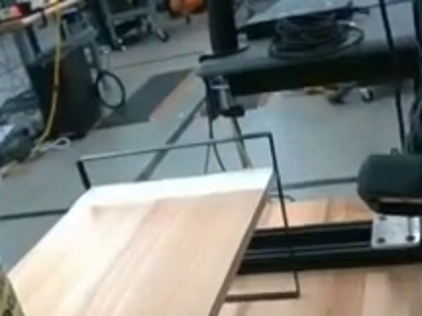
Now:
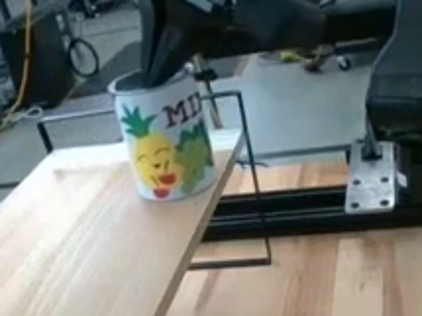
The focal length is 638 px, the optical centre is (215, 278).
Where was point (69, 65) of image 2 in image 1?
[96, 97]
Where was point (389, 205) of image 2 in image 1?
[415, 240]
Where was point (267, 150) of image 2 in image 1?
[295, 180]
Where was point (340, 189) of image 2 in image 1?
[366, 224]
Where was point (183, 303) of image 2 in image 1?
out of view
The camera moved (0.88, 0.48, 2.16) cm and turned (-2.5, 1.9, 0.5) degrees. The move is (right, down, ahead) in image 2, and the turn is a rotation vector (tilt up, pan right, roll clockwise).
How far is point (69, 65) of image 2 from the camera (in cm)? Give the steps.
In image 1: (96, 97)
Lens distortion: small
With the camera's turn undone = (96, 97) rotated by (2.5, -1.9, -0.5) degrees = (70, 66)
Shift in x = 70 - 69 = 1 px, too small to triangulate
Depth ≈ 428.5 cm
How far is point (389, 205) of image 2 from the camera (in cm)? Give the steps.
In image 1: (415, 240)
Lens distortion: small
With the camera's turn undone = (415, 240) rotated by (2.5, -1.9, -0.5) degrees = (392, 211)
Shift in y = 211 - 205 = 6 px, too small to triangulate
Depth ≈ 65.3 cm
